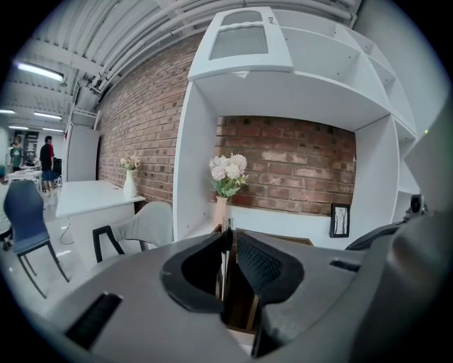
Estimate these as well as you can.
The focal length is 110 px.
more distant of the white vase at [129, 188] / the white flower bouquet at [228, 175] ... The white vase
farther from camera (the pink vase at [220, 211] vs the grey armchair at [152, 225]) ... The grey armchair
